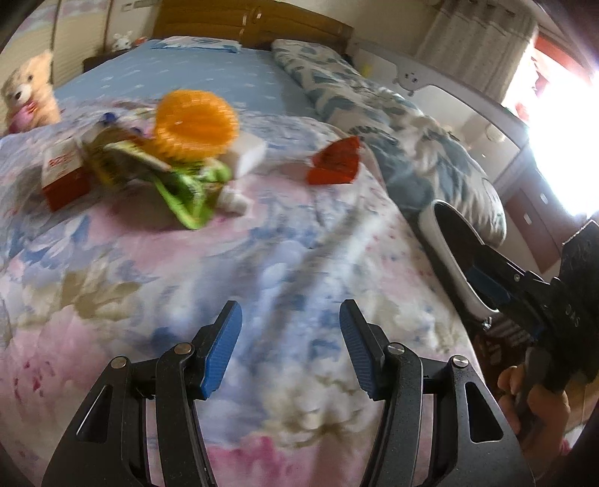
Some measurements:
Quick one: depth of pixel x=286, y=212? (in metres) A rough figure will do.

Roughly 0.21 metres.

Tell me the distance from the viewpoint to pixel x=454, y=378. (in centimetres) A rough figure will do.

It's 5 centimetres away.

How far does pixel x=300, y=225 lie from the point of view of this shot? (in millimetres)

Depth: 205 millimetres.

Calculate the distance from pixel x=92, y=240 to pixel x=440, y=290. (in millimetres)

Looks like 334 millimetres.

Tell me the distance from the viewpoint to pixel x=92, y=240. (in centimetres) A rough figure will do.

Estimated at 13 centimetres.

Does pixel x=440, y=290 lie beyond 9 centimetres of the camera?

Yes.

